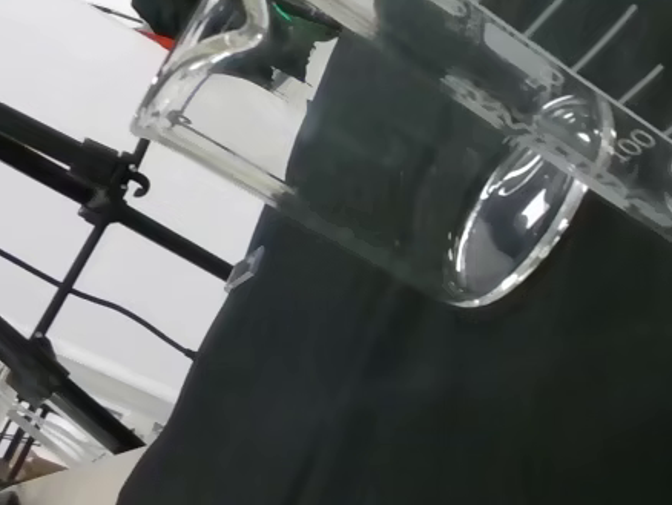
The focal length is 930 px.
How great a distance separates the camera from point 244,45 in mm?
194

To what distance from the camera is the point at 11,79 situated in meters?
2.071

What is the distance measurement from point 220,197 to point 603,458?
200.2 centimetres

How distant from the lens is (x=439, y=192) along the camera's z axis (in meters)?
0.255

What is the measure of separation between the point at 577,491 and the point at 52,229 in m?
1.763

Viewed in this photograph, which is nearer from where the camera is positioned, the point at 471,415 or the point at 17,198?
the point at 471,415

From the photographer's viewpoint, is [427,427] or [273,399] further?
[273,399]

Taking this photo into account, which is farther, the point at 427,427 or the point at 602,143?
the point at 427,427

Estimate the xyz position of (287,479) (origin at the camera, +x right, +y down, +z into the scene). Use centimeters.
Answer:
(-1.6, 7.4, 30.3)

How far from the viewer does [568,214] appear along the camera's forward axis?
221 millimetres

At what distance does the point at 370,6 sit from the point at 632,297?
0.273 ft

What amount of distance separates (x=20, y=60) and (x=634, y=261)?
2.100 metres

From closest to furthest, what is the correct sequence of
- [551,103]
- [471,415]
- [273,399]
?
[551,103] → [471,415] → [273,399]

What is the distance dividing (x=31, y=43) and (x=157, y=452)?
185.5 cm

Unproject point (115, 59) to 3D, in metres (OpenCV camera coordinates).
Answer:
(-0.507, -0.447, 2.220)

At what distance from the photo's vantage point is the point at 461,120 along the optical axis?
10.00 inches

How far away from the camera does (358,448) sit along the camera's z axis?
26.5 centimetres

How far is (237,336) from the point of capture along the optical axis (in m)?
0.456

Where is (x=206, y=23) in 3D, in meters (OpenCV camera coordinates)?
(-0.032, -0.056, 0.235)

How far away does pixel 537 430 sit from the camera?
0.620 feet

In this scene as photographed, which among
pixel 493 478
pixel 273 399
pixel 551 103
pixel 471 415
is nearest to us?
pixel 551 103

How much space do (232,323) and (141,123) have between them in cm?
27.3

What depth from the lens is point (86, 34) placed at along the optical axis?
2225 mm
